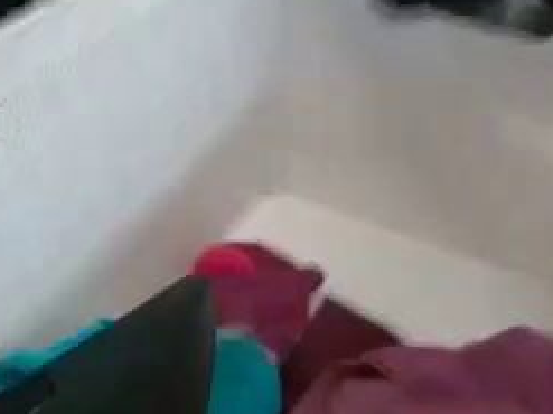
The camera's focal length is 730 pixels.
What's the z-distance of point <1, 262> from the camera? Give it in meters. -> 0.316
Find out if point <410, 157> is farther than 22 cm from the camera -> yes
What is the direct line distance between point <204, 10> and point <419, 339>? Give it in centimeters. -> 23.1
